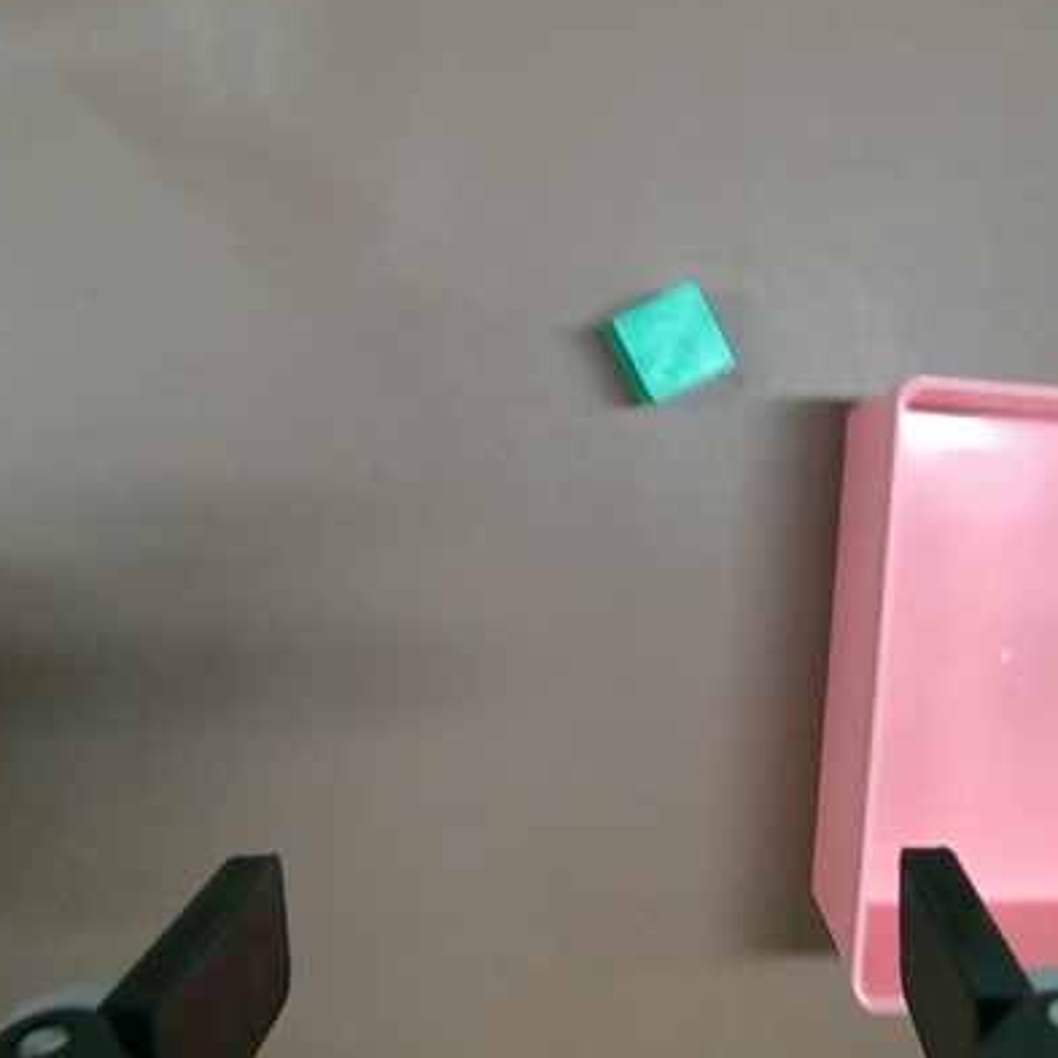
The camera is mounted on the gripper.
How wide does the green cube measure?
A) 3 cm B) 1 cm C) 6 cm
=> C) 6 cm
